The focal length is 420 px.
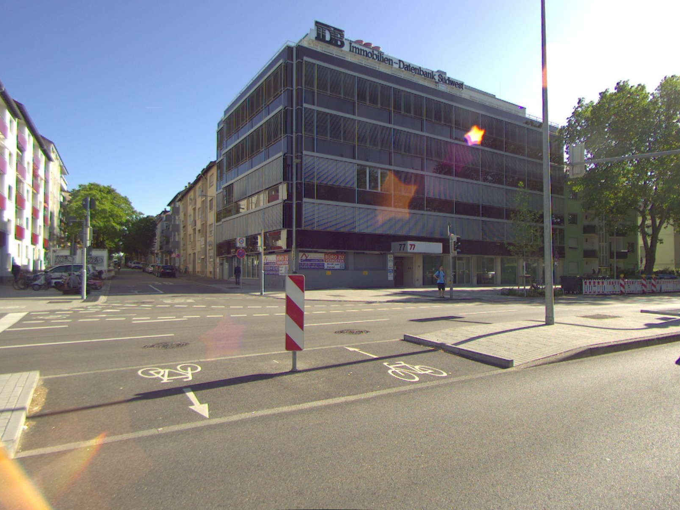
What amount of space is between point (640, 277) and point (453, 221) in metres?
14.7

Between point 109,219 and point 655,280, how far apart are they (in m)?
62.9

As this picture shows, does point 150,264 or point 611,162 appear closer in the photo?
point 611,162

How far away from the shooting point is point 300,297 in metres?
5.87

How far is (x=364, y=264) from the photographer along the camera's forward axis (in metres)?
33.8

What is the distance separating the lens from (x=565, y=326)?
8.78 meters

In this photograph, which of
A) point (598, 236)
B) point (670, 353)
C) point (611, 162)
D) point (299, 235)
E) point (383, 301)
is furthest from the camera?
point (598, 236)

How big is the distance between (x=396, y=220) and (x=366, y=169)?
4.74m

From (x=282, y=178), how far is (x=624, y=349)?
25.1 m

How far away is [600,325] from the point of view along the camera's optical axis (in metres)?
9.04

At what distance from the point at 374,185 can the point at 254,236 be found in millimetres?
12881

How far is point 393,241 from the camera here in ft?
110

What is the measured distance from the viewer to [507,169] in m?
42.9

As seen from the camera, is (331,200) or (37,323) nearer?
(37,323)

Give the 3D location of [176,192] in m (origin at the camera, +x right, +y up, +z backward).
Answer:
(-28.60, 10.45, -72.39)

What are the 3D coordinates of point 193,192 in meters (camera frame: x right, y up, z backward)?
(-20.79, 8.55, -58.76)

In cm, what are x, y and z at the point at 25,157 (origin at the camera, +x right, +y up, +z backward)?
(-3188, 952, -4155)

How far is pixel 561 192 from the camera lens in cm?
4778

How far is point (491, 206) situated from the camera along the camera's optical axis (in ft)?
136

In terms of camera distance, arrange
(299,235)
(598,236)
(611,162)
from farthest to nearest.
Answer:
1. (598,236)
2. (611,162)
3. (299,235)

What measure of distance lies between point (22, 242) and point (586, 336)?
4836 centimetres

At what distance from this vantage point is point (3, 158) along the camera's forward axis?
33260mm

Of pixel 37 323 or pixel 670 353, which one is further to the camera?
pixel 37 323
